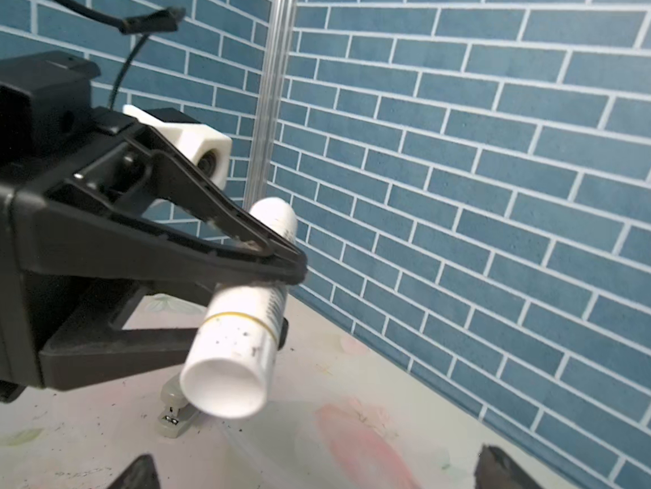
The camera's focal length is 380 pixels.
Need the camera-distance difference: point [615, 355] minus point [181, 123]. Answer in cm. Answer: 26.4cm
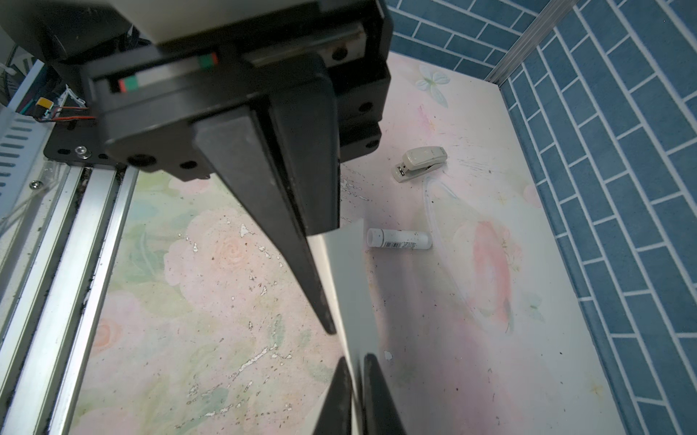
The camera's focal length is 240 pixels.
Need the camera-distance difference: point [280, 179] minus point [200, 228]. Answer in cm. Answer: -21.8cm
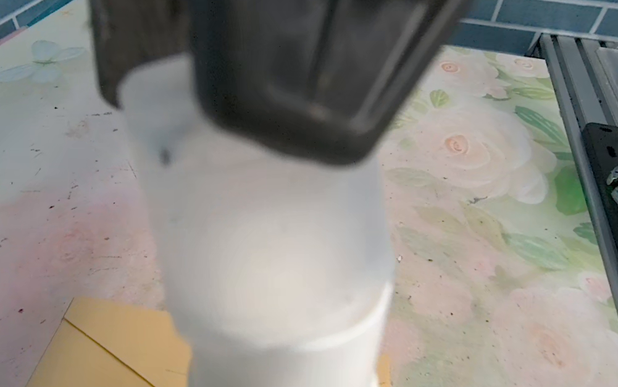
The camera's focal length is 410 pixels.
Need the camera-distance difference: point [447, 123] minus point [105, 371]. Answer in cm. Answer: 20.7cm
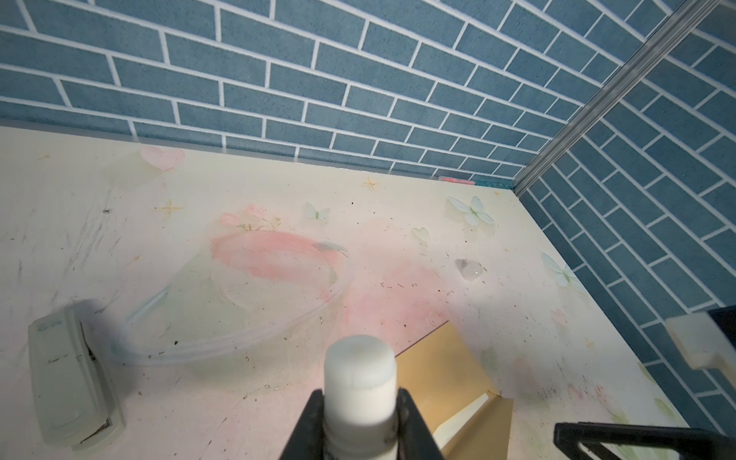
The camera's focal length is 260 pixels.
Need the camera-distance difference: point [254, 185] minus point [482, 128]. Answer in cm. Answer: -16.4cm
